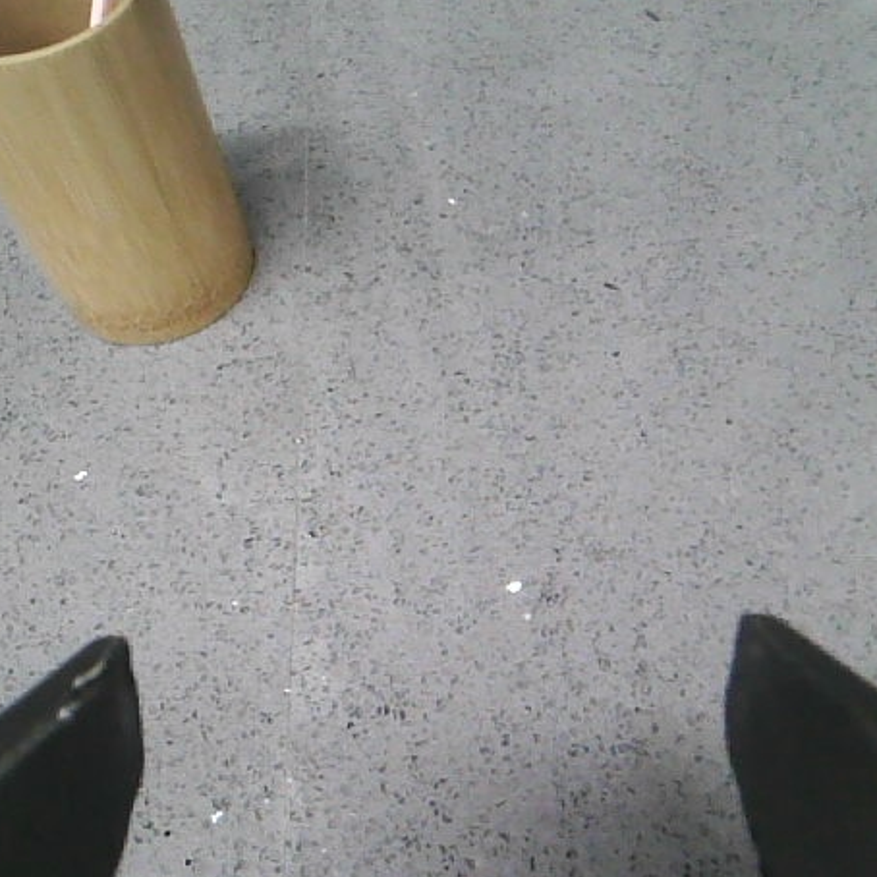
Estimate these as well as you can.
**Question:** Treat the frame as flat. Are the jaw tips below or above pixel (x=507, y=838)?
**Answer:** above

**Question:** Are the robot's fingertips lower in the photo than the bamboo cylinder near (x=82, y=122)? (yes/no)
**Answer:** yes

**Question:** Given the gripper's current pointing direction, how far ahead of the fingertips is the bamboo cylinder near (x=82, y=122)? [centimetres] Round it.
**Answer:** 20 centimetres

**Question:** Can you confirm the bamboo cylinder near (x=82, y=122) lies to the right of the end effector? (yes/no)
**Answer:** no

